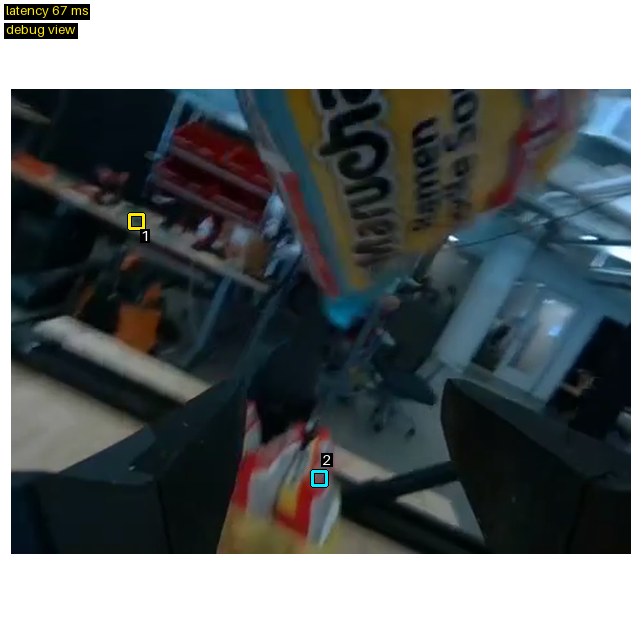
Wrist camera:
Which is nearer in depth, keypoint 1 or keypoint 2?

Keypoint 2

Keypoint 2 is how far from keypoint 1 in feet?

8.4 feet

